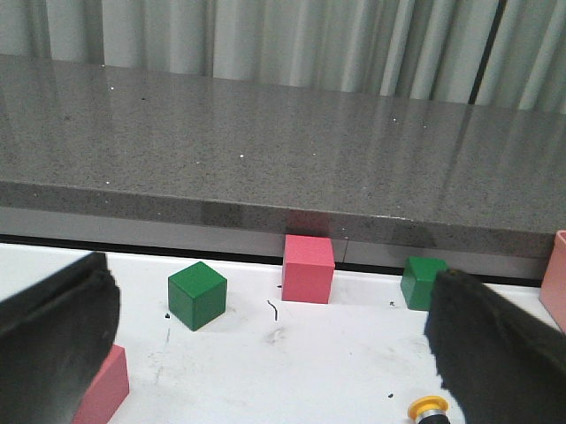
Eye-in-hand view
Question: Next, the distance between pixel (471, 279) and pixel (332, 62). (Unit: cm) A rough figure will do.
Answer: Roughly 109 cm.

Question: Seen from the camera, which is farther off, pixel (245, 39) or pixel (89, 407)?
Answer: Looks like pixel (245, 39).

Question: Need depth of pixel (406, 305) from the camera. (Unit: cm) A rough figure will do.
Answer: Pixel (406, 305) sits about 56 cm away.

Question: Is pixel (221, 85) nearer the camera than pixel (471, 279) is? True or false?
Answer: False

Question: Taking depth into account, what's the distance between pixel (322, 21) and pixel (89, 407)? (Unit: cm) A rough figure will do.
Answer: Estimated: 97 cm.

Question: From this vantage point, how far off is pixel (332, 62)? (Unit: cm) A rough figure will do.
Answer: That's 112 cm.

Question: what depth is pixel (322, 21) at
(Unit: cm) A rough figure will do.
Answer: Estimated at 107 cm.

Question: Not the pixel distance, the real one: how far is pixel (221, 85) from pixel (245, 39)? (Unit: cm) A rough figure will do.
Answer: I'd say 13 cm.

